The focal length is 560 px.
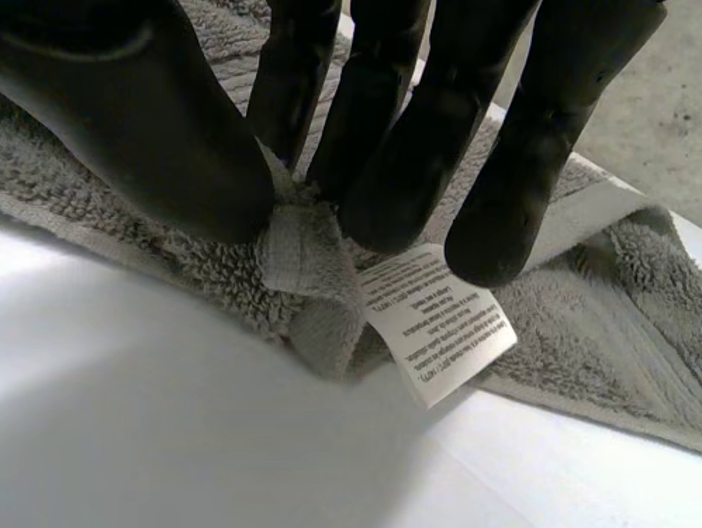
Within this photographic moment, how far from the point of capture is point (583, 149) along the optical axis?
1.988 ft

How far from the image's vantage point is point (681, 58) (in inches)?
21.53

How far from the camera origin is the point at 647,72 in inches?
22.15

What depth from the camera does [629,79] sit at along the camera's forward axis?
572mm

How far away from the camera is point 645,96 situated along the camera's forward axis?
0.57m

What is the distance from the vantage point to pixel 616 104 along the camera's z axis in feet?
1.91

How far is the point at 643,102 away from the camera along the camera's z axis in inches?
22.45

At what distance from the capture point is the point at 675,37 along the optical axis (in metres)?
0.55
